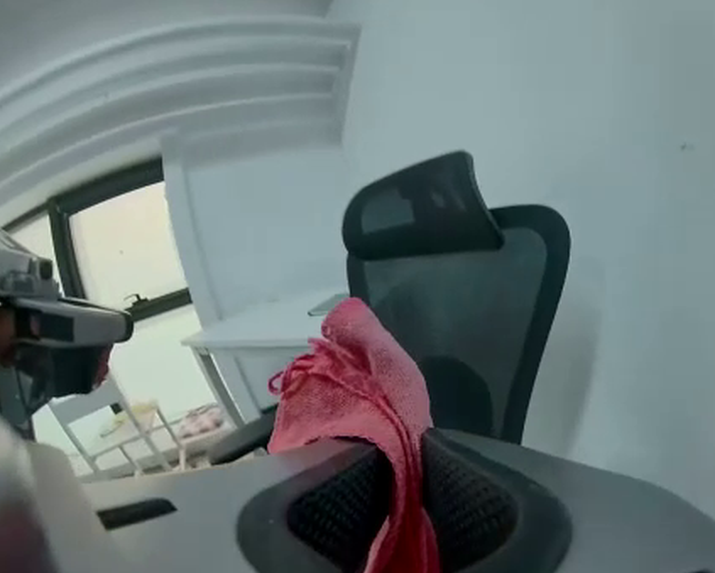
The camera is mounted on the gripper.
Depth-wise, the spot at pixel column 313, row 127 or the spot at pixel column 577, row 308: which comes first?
spot at pixel column 577, row 308
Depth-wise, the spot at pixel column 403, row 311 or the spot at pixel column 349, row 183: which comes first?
spot at pixel column 403, row 311
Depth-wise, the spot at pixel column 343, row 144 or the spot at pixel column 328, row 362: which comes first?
spot at pixel column 328, row 362
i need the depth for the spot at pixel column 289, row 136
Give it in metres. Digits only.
1.46
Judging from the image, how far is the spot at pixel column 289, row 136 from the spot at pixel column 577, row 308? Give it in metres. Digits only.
1.67
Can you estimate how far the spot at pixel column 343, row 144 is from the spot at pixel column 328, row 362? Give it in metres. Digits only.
1.65
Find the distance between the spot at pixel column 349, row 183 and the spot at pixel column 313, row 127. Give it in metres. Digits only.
0.43
